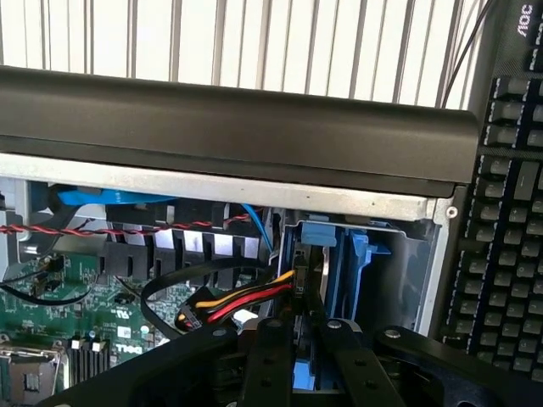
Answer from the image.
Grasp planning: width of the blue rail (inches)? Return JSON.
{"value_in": 0.4}

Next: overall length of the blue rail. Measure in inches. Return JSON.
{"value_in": 0.6}

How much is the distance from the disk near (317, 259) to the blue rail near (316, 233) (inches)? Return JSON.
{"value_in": 0.7}

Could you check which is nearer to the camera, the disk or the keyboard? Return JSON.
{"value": "disk"}

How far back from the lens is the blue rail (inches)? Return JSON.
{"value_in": 6.3}

